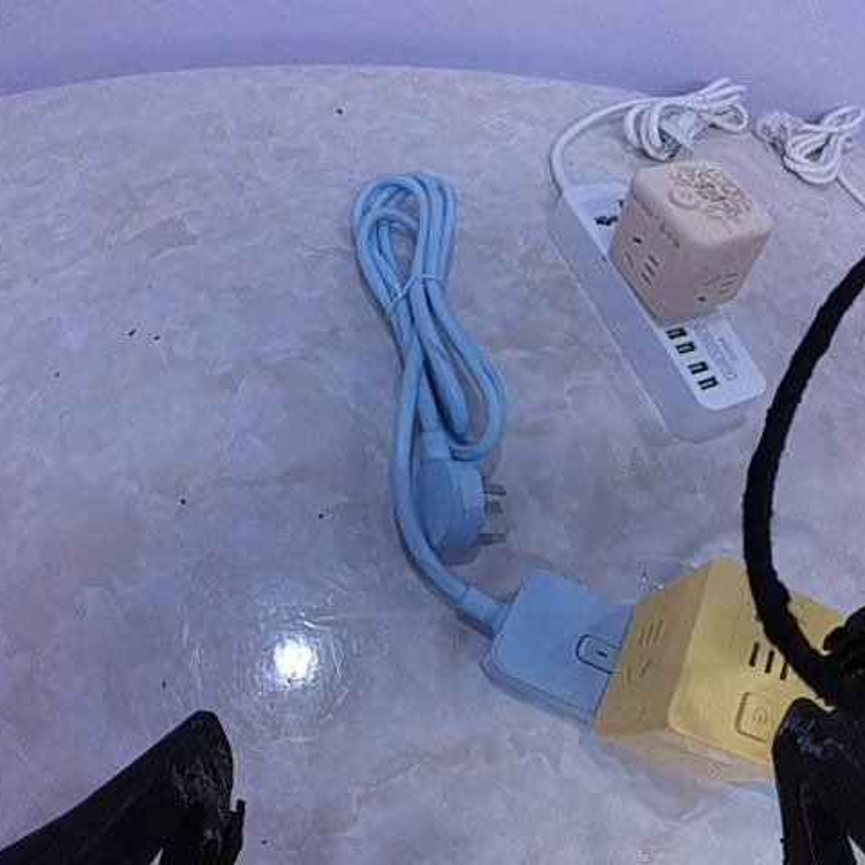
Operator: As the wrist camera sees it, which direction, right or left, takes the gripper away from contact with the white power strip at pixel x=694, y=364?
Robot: Left
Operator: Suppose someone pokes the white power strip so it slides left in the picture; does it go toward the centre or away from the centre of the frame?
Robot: Toward the centre
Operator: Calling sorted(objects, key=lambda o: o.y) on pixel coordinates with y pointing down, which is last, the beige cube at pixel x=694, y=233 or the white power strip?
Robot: The white power strip
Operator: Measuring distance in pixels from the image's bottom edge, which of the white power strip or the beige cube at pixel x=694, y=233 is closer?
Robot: The white power strip
